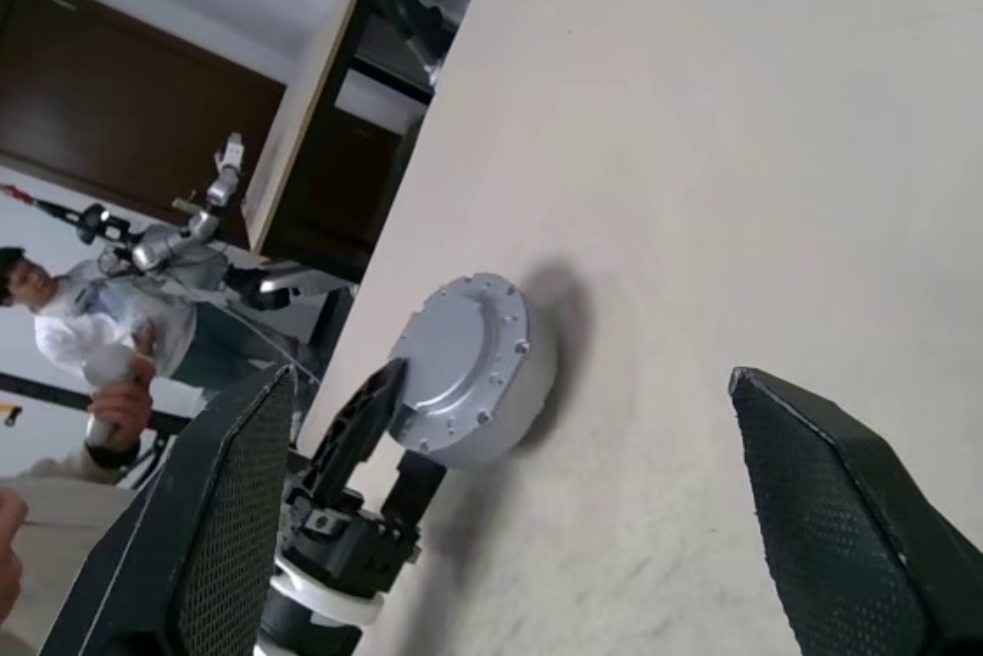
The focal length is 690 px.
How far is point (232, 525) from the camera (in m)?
0.07
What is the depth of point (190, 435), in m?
0.08
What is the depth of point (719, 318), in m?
0.24
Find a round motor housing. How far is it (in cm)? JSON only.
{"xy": [477, 349], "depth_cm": 30.5}
